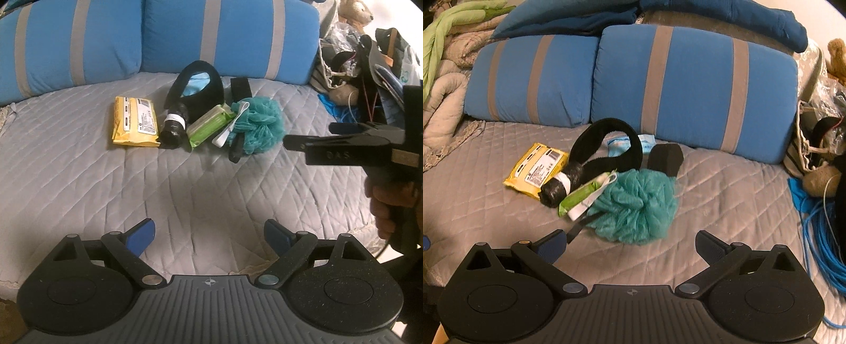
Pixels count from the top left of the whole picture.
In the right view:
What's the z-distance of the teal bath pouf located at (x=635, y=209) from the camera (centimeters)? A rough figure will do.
25 centimeters
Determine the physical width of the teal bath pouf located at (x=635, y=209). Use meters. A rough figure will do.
0.11 meters
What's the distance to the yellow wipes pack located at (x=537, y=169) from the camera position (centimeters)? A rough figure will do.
36 centimeters
